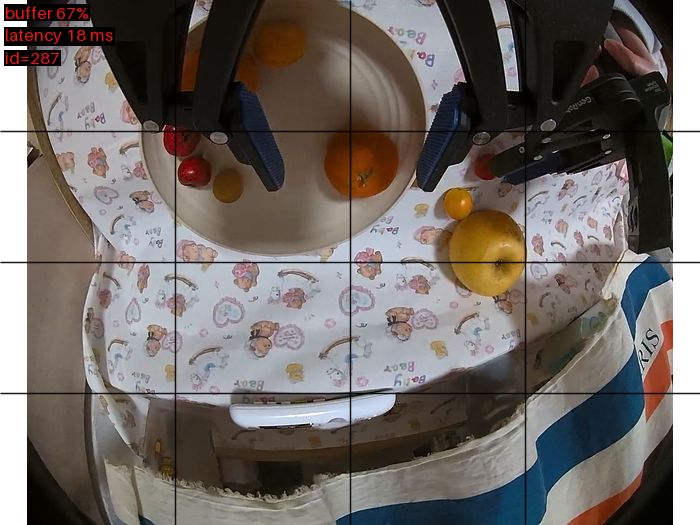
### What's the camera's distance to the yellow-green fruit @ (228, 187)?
15.9 cm

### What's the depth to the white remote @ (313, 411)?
16.4 cm

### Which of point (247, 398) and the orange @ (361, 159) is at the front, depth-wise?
the orange @ (361, 159)

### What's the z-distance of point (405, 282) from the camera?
26.1 cm

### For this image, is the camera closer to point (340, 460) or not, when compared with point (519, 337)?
no

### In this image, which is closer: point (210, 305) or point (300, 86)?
point (300, 86)

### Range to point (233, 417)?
14.9 cm

